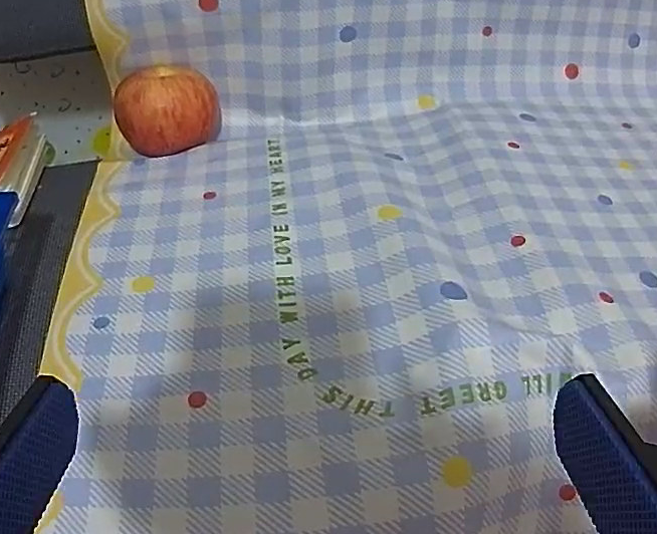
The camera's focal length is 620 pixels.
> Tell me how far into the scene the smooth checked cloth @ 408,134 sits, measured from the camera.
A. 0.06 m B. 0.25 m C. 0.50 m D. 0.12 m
C.
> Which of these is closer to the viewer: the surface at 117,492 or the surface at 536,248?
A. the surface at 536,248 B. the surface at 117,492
B.
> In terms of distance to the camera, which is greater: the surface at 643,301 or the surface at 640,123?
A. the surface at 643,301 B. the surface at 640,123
B.
